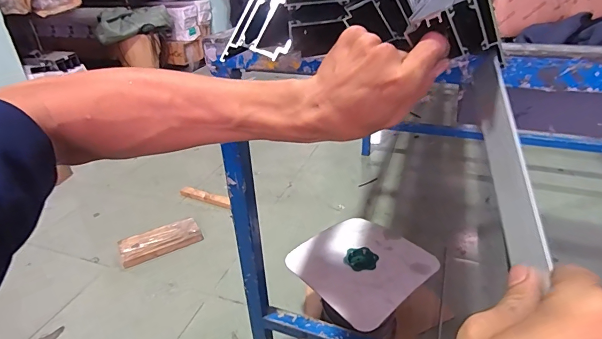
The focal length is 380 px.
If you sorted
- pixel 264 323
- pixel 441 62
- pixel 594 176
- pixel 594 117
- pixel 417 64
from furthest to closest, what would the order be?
pixel 594 176 → pixel 264 323 → pixel 594 117 → pixel 441 62 → pixel 417 64

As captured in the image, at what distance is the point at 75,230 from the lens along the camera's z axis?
5.009 ft

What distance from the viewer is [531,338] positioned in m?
0.16

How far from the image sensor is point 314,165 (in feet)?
6.31

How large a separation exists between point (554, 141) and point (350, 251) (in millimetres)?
1243

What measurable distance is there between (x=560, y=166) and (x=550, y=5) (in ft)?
4.58

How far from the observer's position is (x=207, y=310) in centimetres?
114.9

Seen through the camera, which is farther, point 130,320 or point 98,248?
point 98,248

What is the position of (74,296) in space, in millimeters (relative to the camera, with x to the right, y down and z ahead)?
(-731, 409, 1218)

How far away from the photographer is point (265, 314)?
88.3 centimetres

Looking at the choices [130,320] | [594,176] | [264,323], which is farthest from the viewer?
[594,176]

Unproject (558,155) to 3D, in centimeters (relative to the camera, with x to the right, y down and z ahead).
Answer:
(125.6, -6.9, 184.4)

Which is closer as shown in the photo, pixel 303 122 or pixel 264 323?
pixel 303 122

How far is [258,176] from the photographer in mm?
1850

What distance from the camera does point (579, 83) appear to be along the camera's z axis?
42.4cm

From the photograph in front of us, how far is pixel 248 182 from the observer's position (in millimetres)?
697

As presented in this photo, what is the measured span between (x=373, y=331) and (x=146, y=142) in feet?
2.25

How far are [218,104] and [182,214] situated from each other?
1380 millimetres

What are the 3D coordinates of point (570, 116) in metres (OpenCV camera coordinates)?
(0.343, -0.067, 0.481)

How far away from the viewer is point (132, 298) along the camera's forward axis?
1.21 m

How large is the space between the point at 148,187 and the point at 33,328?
0.80 meters

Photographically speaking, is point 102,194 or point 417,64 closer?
point 417,64

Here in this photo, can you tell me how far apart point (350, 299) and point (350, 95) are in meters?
0.68
